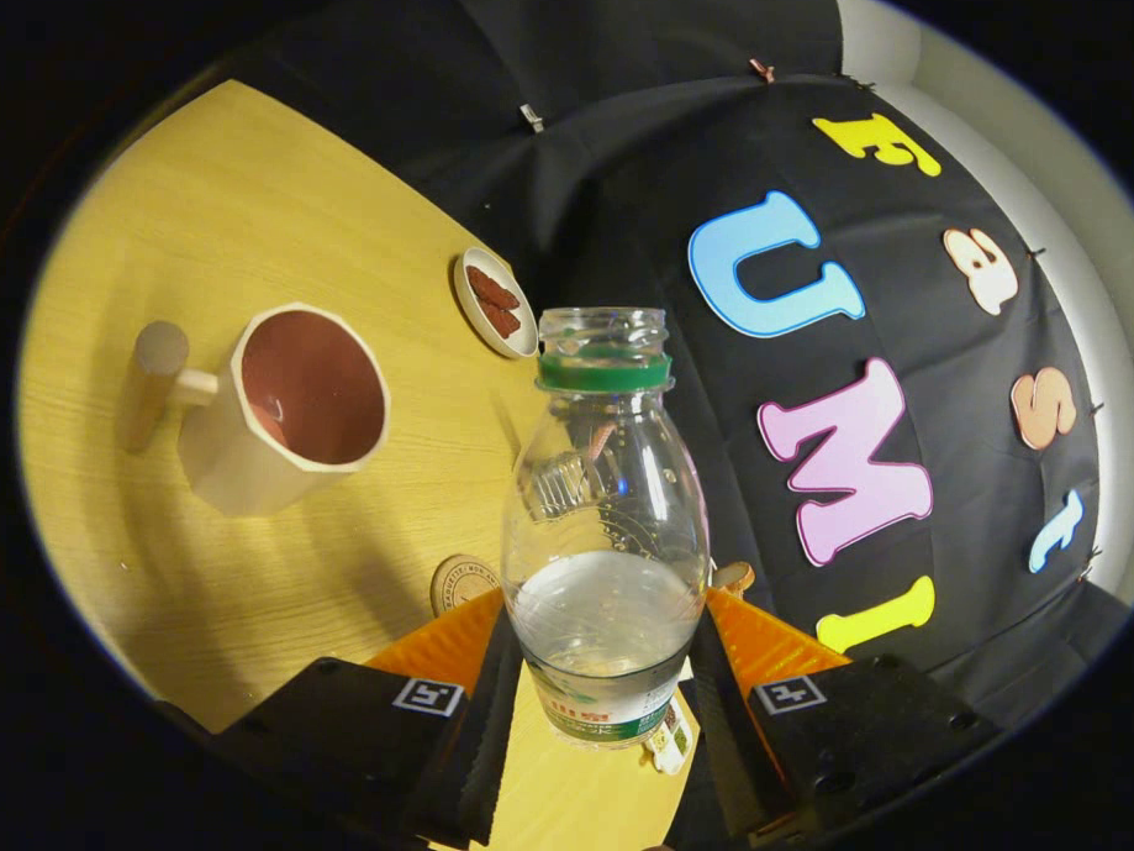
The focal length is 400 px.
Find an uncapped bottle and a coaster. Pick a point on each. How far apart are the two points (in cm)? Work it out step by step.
Uncapped bottle: pixel (605, 518), depth ~ 9.0 cm
Coaster: pixel (462, 582), depth ~ 31.9 cm
Difference across the image ~ 18.9 cm
Depth difference = 31.9 - 9.0 = 22.9 cm
Distance = sqrt(difference across the image**2 + depth difference**2) = sqrt(18.9**2 + 22.9**2) = 29.7 cm
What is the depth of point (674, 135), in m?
0.729
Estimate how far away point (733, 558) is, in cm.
66.6
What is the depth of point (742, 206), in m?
0.684
